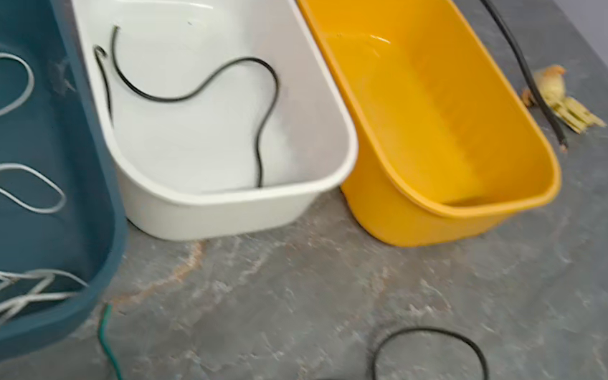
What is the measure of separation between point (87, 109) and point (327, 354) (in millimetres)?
202

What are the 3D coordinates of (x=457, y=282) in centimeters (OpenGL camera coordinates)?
(11.5, -6.9, -39.1)

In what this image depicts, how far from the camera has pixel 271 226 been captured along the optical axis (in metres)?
0.33

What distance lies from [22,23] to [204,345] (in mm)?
238

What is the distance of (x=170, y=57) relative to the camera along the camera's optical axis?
1.306 feet

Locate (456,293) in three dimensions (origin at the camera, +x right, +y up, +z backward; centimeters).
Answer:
(11.3, -7.6, -38.4)

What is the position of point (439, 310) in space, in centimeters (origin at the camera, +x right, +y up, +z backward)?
(9.7, -8.5, -36.8)

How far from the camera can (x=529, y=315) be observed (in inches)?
15.80

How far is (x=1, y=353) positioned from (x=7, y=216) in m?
0.09

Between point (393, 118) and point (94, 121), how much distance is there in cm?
28.8

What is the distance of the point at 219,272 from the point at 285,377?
0.07m

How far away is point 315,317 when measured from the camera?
0.32 meters

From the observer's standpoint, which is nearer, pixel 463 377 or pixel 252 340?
pixel 252 340

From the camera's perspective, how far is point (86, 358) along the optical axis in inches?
9.78

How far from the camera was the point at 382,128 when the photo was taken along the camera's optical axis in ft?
1.49

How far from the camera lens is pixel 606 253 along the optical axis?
0.48 metres

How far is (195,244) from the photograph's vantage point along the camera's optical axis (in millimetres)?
316

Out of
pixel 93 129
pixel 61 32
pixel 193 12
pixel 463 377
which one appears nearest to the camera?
pixel 93 129

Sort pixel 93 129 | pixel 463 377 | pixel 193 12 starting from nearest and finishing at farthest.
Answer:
pixel 93 129
pixel 463 377
pixel 193 12

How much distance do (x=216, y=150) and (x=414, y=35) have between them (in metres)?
0.25

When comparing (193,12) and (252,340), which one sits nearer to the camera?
(252,340)

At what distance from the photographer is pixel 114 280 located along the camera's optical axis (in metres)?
0.28

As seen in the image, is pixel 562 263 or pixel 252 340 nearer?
pixel 252 340
